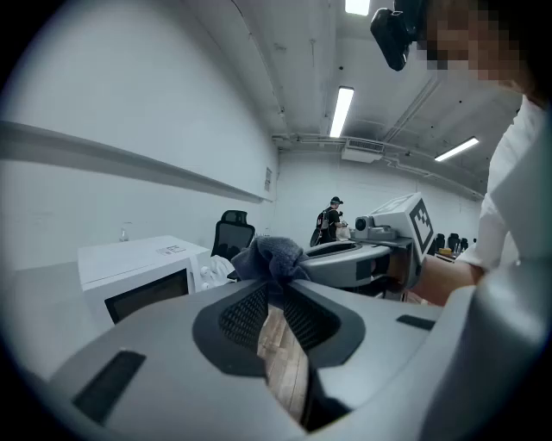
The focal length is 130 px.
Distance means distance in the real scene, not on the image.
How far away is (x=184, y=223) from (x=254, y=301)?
148.7 cm

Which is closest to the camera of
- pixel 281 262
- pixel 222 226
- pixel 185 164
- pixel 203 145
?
pixel 281 262

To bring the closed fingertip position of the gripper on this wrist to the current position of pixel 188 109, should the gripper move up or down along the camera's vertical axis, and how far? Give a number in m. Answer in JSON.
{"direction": "up", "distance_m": 1.058}

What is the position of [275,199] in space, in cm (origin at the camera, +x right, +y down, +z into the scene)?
(-1.5, -55.4, 373.2)

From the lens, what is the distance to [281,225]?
3.673 metres

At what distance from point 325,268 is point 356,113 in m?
3.206

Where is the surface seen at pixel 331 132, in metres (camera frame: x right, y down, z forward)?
(1.061, -1.655, 2.111)

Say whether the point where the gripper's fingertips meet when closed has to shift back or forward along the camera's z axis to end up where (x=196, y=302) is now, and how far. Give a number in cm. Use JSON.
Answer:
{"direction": "back", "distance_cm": 4.7}

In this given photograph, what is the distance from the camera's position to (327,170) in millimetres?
3427

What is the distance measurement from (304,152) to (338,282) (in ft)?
13.449

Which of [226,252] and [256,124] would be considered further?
[256,124]

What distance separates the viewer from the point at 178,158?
2.997 ft

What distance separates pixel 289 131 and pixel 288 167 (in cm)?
111.8

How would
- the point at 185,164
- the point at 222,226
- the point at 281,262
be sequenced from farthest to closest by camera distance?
the point at 222,226 → the point at 185,164 → the point at 281,262

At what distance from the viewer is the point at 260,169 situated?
2.571 metres

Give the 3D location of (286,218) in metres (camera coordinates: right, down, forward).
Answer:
(0.301, -0.004, 3.647)

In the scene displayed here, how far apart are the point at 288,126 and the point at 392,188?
11.052 ft

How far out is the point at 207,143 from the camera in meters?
1.188

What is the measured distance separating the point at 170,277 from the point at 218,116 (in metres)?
1.705

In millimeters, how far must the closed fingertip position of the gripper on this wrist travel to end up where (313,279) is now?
29

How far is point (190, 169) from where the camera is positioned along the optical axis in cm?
105.0

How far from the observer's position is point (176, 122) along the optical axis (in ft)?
2.581

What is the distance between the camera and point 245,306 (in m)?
0.078

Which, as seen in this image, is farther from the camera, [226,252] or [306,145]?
[306,145]

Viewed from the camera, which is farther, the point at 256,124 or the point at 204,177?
the point at 256,124

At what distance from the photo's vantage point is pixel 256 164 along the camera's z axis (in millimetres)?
2414

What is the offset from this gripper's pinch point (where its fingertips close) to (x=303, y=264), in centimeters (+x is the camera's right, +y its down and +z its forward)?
(1.8, -0.8, 1.1)
